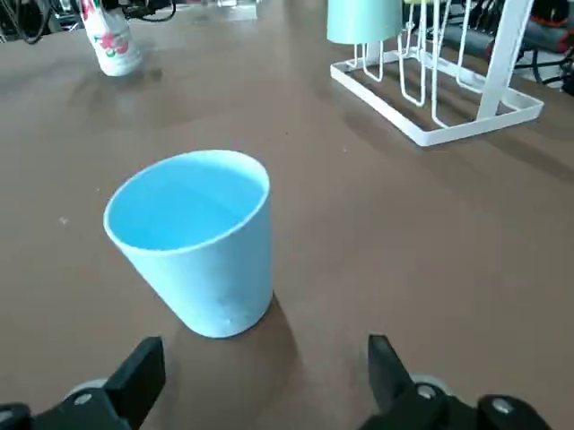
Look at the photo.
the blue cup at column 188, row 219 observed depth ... 0.20 m
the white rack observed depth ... 0.31 m
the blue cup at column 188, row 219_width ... 0.07 m
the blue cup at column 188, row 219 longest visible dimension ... 0.09 m
